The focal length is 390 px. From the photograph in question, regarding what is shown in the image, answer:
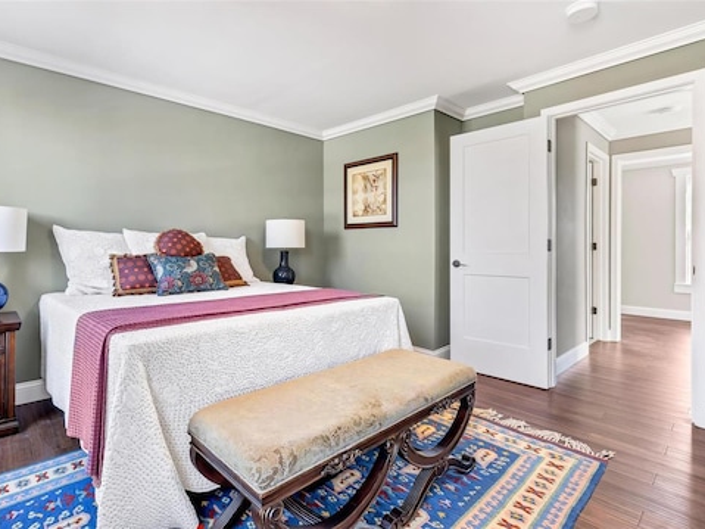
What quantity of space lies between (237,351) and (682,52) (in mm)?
3140

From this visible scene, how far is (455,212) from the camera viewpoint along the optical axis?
357cm

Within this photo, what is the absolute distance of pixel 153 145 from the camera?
10.2 feet

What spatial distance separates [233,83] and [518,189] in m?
2.42

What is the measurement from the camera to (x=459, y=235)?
11.6 feet

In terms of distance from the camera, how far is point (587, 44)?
2665 mm

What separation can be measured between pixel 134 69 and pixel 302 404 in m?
2.77

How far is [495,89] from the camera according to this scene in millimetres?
3393

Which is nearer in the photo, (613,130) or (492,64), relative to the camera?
(492,64)

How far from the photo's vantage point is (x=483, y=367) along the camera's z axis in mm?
3429

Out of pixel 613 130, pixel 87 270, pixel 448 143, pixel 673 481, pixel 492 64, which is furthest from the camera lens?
pixel 613 130

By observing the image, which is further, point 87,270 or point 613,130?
point 613,130

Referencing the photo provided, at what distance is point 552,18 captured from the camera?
235cm

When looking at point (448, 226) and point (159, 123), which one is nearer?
point (159, 123)

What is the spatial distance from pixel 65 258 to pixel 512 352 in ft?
11.0

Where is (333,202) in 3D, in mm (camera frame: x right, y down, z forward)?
(-236, -706, 4496)

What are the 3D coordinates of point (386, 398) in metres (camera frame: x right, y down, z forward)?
(0.12, 0.51, 1.51)

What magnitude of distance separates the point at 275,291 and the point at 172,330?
122 centimetres

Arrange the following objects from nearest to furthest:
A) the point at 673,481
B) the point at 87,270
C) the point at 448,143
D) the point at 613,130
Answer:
the point at 673,481 < the point at 87,270 < the point at 448,143 < the point at 613,130

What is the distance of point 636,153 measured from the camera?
17.0ft

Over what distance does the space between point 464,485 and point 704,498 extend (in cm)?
97

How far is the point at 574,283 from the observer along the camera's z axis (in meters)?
3.94

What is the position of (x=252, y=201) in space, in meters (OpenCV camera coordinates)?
(-1.01, -0.63, 3.86)
